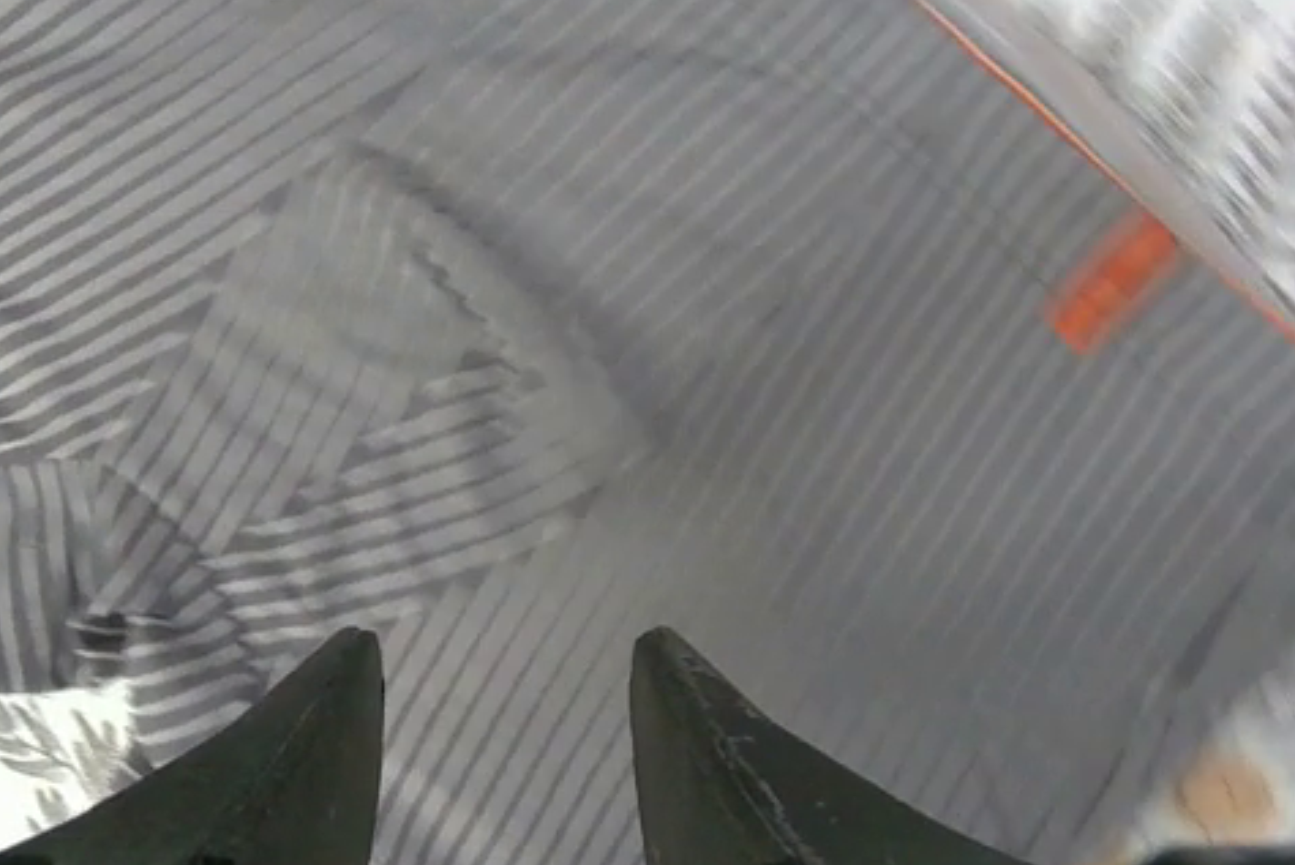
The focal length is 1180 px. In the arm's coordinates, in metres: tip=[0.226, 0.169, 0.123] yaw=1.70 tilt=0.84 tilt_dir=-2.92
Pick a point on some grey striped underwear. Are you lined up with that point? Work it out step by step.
Grey striped underwear: pixel (445, 238)
Going straight down, the gripper lands at: (566, 567)
Error right in the image ≈ -0.027 m
Error up in the image ≈ 0.074 m
Image right, in the arm's axes = (cos(yaw), sin(yaw)) = (cos(1.70), sin(1.70)) = (-0.129, 0.992)
Image up, in the arm's axes = (-sin(yaw), cos(yaw)) = (-0.992, -0.129)
Move = error right · image right + error up · image up = -0.027 · (-0.129, 0.992) + 0.074 · (-0.992, -0.129) = (-0.070, -0.036) m
Target = tip + move = (0.226, 0.169) + (-0.070, -0.036) = (0.156, 0.133) m
Distance to move = √((-0.070)² + (-0.036)²) = 0.079 m
Lined up (within 0.02 m)? 0.079 ≥ 0.02, so no
